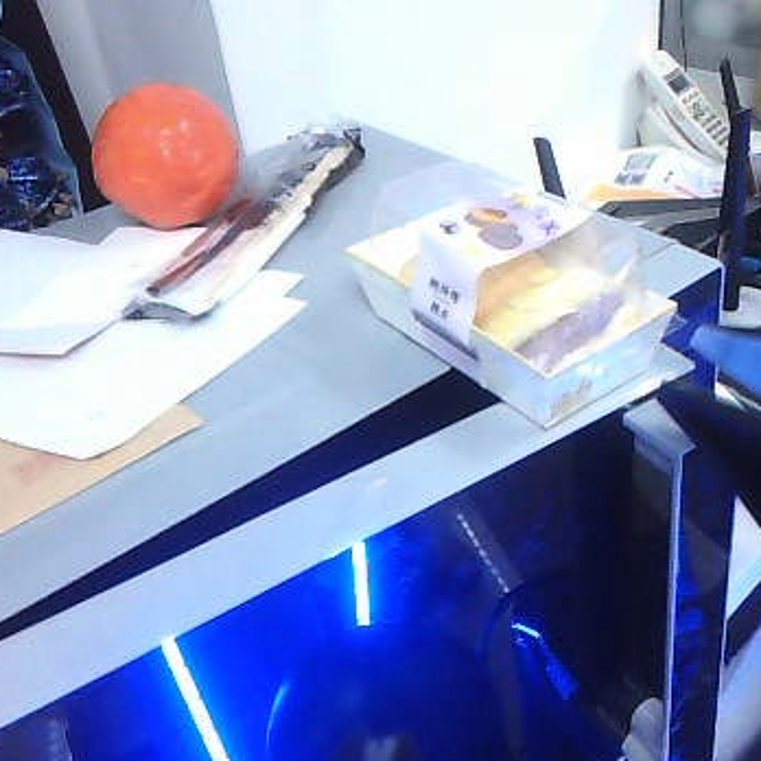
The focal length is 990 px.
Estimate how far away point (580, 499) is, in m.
0.411
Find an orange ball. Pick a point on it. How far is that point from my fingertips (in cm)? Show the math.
Where the fingertips would meet: pixel (378, 750), depth ~ 9.5 cm
Orange ball: pixel (162, 141), depth ~ 52.3 cm
Forward = object depth - fingertip depth = 52.3 - 9.5 = 42.8 cm
Right of the fingertips ~ -15.5 cm
Down from the fingertips ~ -14.9 cm
Total distance = sqrt(forward**2 + right**2 + down**2) = sqrt(42.8**2 + (-15.5)**2 + (-14.9)**2) = 47.9 cm
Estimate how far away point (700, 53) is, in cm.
135.5
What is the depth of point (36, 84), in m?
0.717
